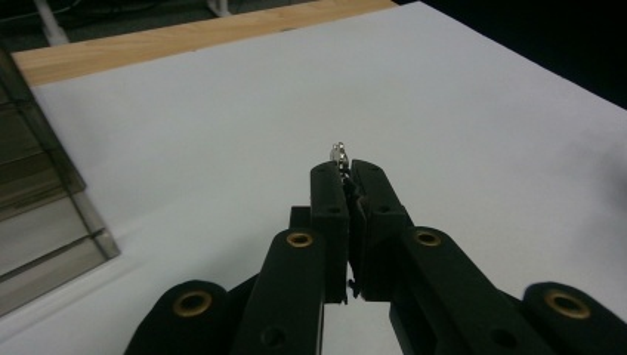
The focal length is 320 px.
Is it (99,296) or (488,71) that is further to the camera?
(488,71)

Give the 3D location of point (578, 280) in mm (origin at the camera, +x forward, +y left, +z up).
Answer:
(225, -189, -73)

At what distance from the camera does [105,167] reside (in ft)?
0.727

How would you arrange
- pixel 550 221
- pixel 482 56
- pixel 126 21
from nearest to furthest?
pixel 550 221 < pixel 482 56 < pixel 126 21

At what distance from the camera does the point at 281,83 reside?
31.8 cm

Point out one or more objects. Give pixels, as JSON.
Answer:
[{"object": "small metal charm", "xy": [340, 153]}]

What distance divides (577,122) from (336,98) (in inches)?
11.26

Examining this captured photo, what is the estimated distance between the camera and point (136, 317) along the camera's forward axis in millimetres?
165

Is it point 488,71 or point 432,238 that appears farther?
point 488,71

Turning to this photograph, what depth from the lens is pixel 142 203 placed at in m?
0.208

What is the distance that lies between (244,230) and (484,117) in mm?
279

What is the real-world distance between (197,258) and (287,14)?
15.60 inches

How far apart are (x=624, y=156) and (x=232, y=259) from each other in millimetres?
409

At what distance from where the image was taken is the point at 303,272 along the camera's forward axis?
64mm

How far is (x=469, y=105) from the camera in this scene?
0.349 metres

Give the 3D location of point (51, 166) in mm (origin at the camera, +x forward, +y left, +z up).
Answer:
(186, 153, 6)

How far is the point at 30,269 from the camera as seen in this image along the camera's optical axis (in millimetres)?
149

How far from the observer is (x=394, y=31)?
0.439 m
